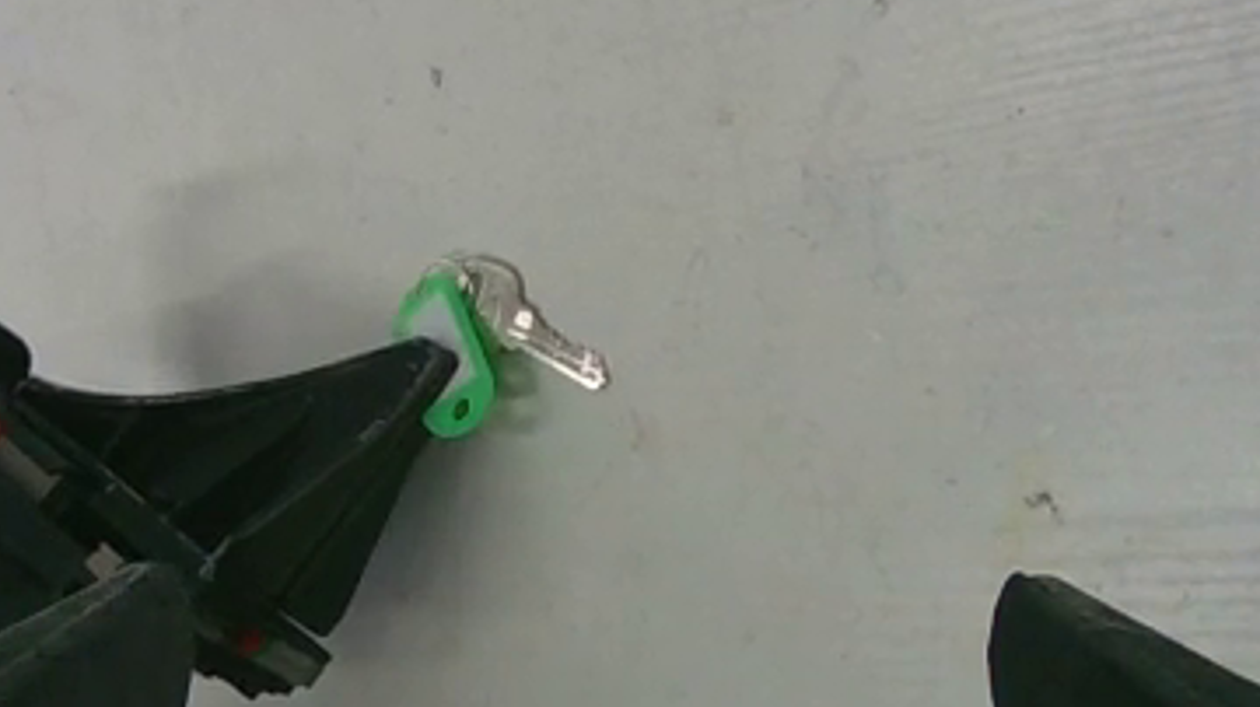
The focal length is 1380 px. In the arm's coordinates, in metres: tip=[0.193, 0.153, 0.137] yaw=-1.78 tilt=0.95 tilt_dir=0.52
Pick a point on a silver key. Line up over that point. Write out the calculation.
Silver key: at (519, 323)
Where the gripper would land: (1122, 407)
Error right in the picture: about -0.154 m
Error up in the picture: about -0.001 m
Picture right, in the arm's axes = (cos(yaw), sin(yaw)) = (cos(-1.78), sin(-1.78)) = (-0.208, -0.978)
Picture up, in the arm's axes = (-sin(yaw), cos(yaw)) = (0.978, -0.208)
Move = error right * picture right + error up * picture up = -0.154 * (-0.208, -0.978) + (-0.001) * (0.978, -0.208) = (0.031, 0.151) m
New position = tip + move = (0.193, 0.153) + (0.031, 0.151) = (0.224, 0.304) m
Length of the move = sqrt(0.031^2 + 0.151^2) = 0.154 m
Lined up before the move (within 0.02 m)? 0.154 >= 0.02, so no
